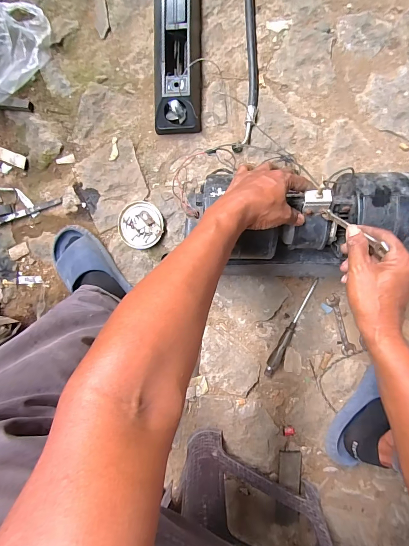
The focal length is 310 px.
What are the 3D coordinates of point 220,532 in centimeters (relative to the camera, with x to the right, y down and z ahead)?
(2.4, 38.8, 46.3)

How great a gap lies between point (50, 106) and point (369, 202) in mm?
716

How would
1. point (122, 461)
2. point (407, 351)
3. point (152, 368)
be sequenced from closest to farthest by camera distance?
point (122, 461)
point (152, 368)
point (407, 351)

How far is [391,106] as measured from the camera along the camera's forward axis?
2.191 ft

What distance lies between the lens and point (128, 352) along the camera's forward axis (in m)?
0.221

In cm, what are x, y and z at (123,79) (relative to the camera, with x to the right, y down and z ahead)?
(-18.7, -44.5, 71.3)

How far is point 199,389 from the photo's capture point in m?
0.709

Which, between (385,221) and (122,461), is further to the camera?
(385,221)

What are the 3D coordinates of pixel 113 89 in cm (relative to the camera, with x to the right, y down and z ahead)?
(-20.9, -42.3, 71.3)

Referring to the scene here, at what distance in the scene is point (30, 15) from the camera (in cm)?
70.9

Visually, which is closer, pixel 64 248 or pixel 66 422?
pixel 66 422

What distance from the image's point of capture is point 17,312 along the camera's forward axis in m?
0.739

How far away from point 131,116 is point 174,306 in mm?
619

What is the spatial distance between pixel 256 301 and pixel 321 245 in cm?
26.1

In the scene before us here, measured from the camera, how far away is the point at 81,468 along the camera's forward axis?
173mm

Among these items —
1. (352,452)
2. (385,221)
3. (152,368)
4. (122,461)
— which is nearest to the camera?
(122,461)

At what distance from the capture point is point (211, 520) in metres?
0.480

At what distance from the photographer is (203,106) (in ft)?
2.305

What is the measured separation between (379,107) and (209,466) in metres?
0.825

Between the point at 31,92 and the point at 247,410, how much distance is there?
892 millimetres

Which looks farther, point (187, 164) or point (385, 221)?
point (187, 164)

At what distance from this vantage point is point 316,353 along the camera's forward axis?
2.298 feet

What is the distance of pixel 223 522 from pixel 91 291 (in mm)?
435
